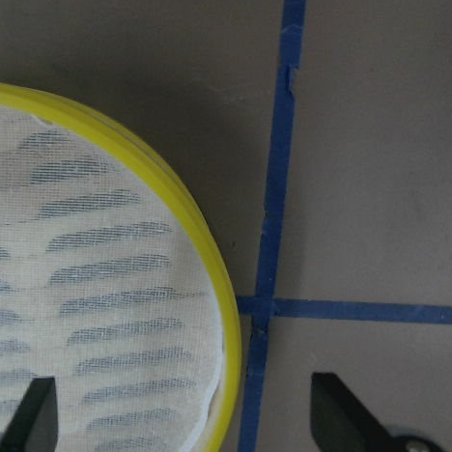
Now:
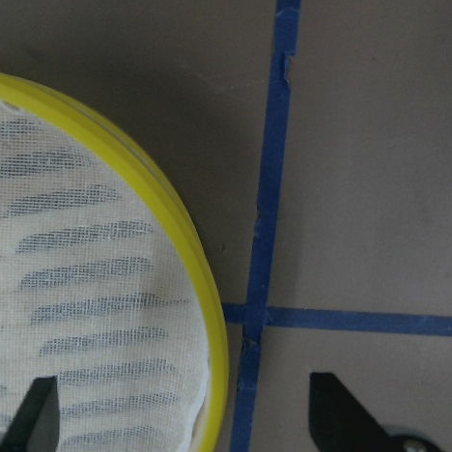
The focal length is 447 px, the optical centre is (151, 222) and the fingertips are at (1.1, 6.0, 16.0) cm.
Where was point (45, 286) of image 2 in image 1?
[73, 281]
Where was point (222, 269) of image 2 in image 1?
[233, 265]
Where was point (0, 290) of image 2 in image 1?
[32, 285]
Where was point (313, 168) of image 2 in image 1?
[316, 171]
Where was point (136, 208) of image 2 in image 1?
[156, 210]
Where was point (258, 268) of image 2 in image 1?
[265, 263]
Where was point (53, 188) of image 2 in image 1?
[80, 193]
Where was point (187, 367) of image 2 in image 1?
[203, 353]
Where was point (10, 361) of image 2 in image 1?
[40, 350]
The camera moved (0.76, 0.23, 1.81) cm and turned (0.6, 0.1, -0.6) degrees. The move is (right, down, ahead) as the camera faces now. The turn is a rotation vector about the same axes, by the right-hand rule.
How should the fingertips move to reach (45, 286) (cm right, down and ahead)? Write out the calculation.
In image 1: (73, 281)
Lens distortion: small
Corrected for the turn = (73, 281) rotated by (-0.6, -0.1, 0.6) degrees = (71, 285)
Disparity in x = 71 - 45 = 26 px
Pixels from centre = 71 - 151 = -80 px
Depth = (focal length × move right - pixels from centre × move ahead) / disparity = (447 × 0.76 - (-80) × 1.81) / 26 = (339.72 - (-144.8)) / 26 = 484.52 / 26 = 18.6 cm
Right of the camera = (x - centre x) × depth / focal length = (45 - 151) × 18.6 / 447 = -4.4 cm
Down from the camera = (y - centre y) × depth / focal length = (286 - 222) × 18.6 / 447 = 2.7 cm
From the fingertips = (right, down, depth) - fingertips = (-4.4, 2.7, 18.6) - (1.1, 6.0, 16.0) = (-5.5, -3.3, 2.6) cm
Between the fingers? no
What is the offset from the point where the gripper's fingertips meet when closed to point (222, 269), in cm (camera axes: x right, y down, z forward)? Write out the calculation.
In image 1: (233, 265)
Lens distortion: small, but the shift is too small to rely on once the turn is undone
Estimated depth ≈ 21.0 cm
Right of the camera = (x - centre x) × depth / focal length = (222 - 151) × 21.0 / 447 = 3.3 cm
Down from the camera = (y - centre y) × depth / focal length = (269 - 222) × 21.0 / 447 = 2.2 cm
From the fingertips = (right, down, depth) - fingertips = (3.3, 2.2, 21.0) - (1.1, 6.0, 16.0) = (2.2, -3.8, 5.0) cm
Between the fingers? no
